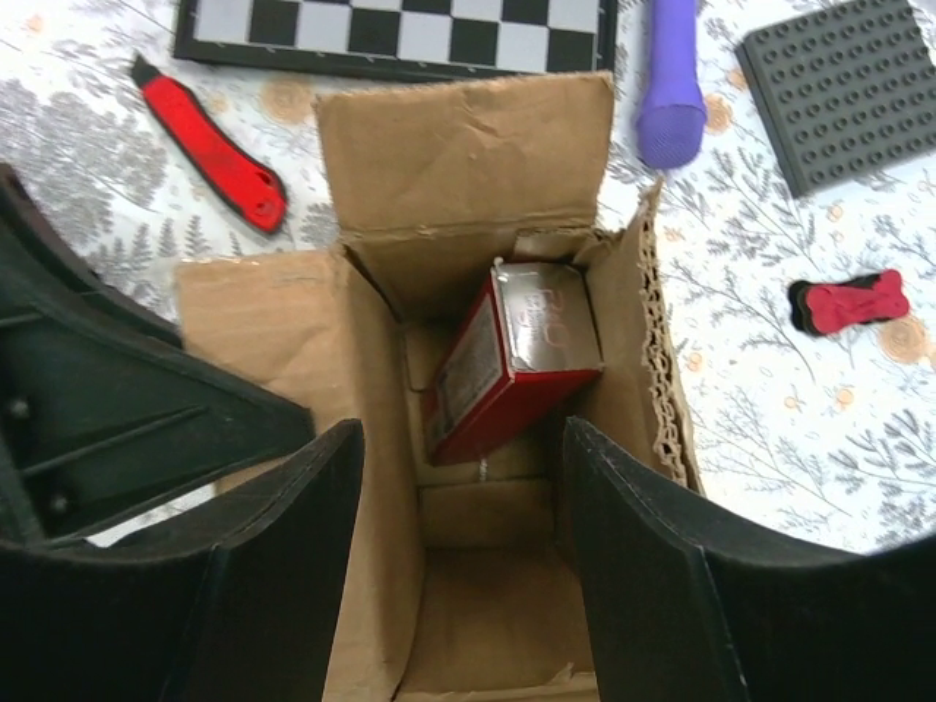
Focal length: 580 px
**Question:** With the gripper at the image centre, which of its sides is less likely to bump the red-and-black clip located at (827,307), right or left?
**Answer:** left

**Question:** The red-and-black clip gets reached by a sideways scan starting at the image centre if the scan goes which way, right or left?
**Answer:** right

